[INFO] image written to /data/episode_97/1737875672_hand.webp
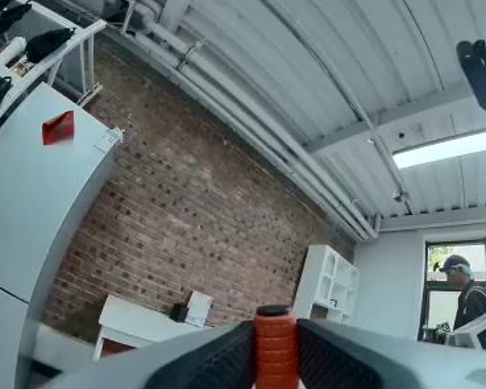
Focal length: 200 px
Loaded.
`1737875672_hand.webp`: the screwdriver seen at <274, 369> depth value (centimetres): 8
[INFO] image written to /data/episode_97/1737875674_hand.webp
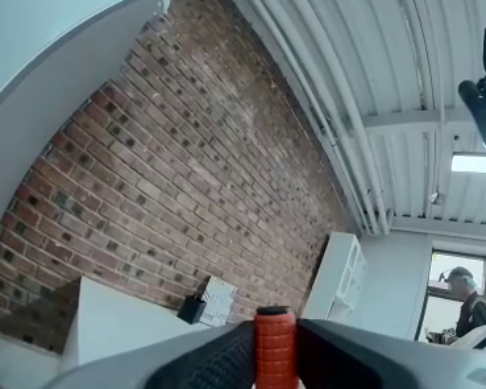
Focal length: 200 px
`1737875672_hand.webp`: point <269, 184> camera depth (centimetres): 222
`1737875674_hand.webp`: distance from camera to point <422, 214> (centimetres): 230
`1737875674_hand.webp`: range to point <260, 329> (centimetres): 10
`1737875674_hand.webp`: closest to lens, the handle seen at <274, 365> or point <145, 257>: handle seen at <274, 365>
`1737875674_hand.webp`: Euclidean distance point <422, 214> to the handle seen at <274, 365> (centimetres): 348
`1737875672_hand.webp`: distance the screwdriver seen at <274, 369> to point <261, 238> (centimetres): 195
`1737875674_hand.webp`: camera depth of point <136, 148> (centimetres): 86
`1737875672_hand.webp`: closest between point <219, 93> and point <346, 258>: point <219, 93>
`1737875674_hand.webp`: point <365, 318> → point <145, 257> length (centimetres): 279
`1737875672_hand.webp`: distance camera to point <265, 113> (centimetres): 175
